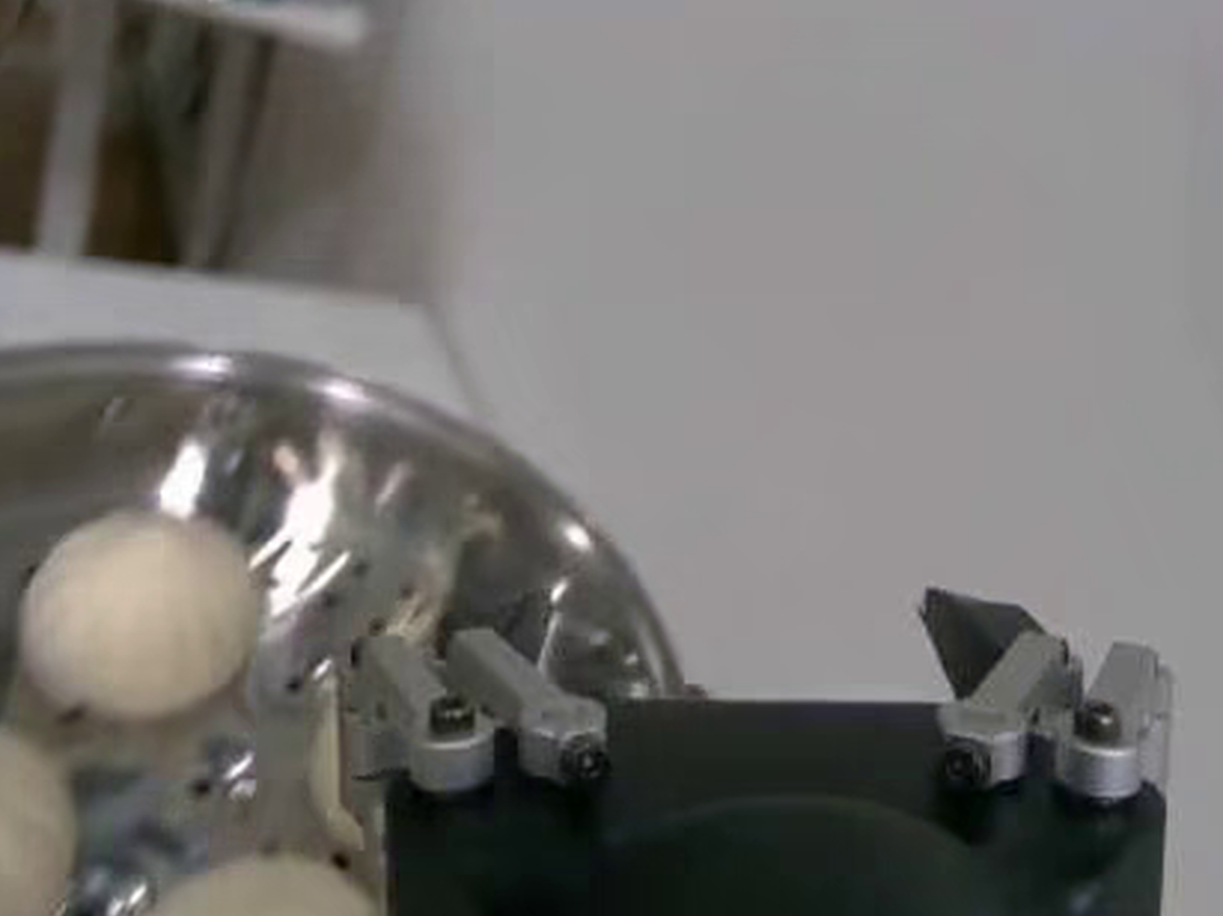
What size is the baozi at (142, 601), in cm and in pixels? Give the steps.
Actual size ≈ 6.8 cm
Edge pixels: (115, 720), (162, 517)
Apparent size = sqrt((162 - 115)^2 + (720 - 517)^2) = 208 px
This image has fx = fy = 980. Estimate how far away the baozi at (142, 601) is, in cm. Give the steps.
Distance from the camera = focal length * actual size / apparent size = 980 * 6.8 / 208 = 32.0 cm
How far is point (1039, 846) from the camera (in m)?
0.136
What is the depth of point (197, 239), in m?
1.590
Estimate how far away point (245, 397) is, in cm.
40.2
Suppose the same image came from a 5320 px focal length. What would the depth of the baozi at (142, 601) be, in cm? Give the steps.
Distance from the camera = focal length * actual size / apparent size = 5320 * 6.8 / 208 = 173.9 cm
